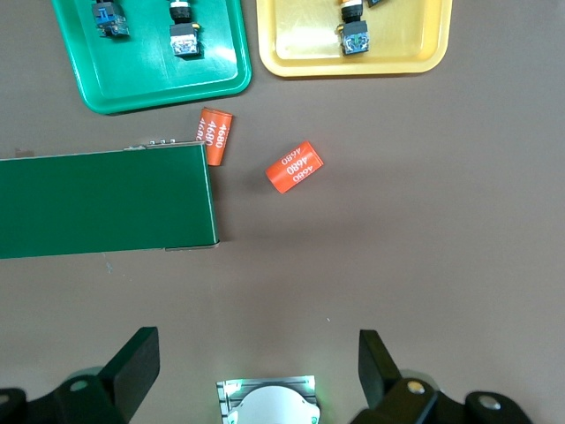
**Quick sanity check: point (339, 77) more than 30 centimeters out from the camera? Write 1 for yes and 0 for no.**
1

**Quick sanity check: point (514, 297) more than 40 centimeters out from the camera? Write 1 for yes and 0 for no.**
1

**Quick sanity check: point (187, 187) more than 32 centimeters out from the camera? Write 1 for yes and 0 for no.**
1

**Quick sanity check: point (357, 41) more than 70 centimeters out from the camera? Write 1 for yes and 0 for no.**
0

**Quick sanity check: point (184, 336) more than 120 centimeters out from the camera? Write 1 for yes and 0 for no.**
0

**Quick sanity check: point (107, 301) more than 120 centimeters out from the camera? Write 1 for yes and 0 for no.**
0

